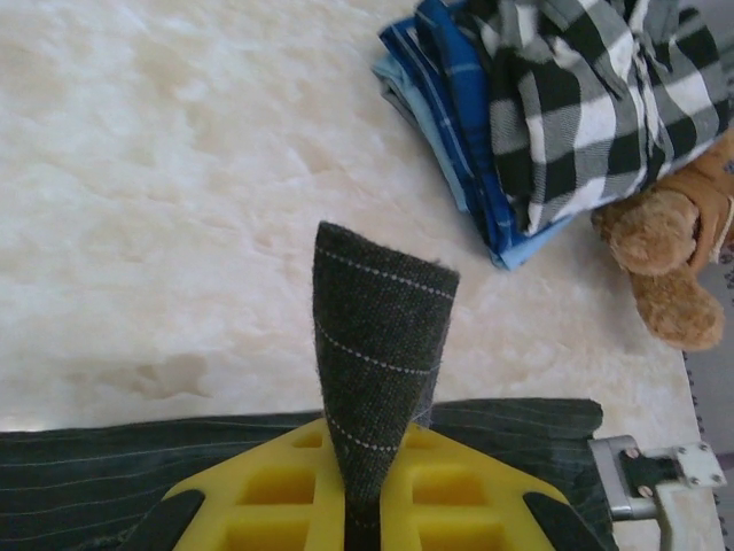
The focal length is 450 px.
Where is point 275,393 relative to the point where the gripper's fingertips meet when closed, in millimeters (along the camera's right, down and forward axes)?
(-57, 42, 207)

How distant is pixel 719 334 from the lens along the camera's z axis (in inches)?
16.44

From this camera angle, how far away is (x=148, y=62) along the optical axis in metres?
0.319

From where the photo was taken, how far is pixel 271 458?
7.3 centimetres

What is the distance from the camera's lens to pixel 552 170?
1.123 ft

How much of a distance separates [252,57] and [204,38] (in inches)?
1.50

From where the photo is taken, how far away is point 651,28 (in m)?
0.404

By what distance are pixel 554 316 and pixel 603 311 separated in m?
0.086

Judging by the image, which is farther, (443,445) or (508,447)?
(508,447)

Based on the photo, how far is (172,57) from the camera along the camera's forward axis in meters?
0.329

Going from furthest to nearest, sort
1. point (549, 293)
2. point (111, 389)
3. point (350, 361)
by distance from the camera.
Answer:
point (549, 293), point (111, 389), point (350, 361)

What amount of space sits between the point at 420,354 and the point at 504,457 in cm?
35.0

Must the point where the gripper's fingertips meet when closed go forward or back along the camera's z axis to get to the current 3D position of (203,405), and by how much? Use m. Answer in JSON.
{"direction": "forward", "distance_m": 0.183}

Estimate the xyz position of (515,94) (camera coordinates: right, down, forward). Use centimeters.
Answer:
(11.5, -13.6, 33.0)

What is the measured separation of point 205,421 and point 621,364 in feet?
1.438

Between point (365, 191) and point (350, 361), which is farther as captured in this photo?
point (365, 191)

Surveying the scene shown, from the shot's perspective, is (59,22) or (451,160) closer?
(59,22)

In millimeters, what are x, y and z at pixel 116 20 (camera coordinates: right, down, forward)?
(-172, -183, 316)

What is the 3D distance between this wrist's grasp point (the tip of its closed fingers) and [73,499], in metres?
0.211

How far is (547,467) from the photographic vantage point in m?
0.381

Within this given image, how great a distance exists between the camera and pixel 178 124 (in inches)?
12.50

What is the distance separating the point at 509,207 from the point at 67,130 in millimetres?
328

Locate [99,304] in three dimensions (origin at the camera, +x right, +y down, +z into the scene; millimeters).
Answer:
(-153, 15, 264)

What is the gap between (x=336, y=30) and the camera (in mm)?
416

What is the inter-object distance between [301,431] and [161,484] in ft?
0.682

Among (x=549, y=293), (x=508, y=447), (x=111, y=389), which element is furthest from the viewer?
(x=549, y=293)

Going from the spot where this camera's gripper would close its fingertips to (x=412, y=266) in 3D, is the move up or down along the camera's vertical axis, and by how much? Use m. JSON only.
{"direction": "up", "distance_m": 0.036}
